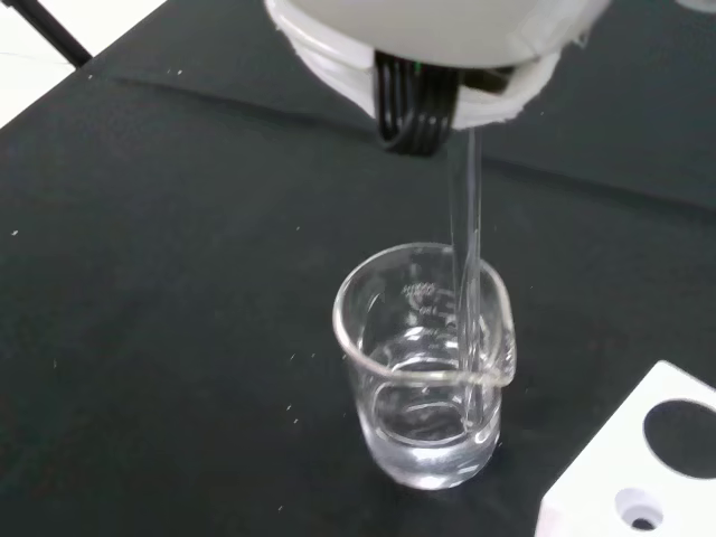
larger camera distance the point at x=401, y=406 or the point at x=611, y=519 = the point at x=401, y=406
larger camera distance the point at x=214, y=373 or the point at x=368, y=134 = the point at x=368, y=134
the point at x=237, y=464 depth (from camera) = 33.5cm
the point at x=192, y=473 camera depth = 33.4cm
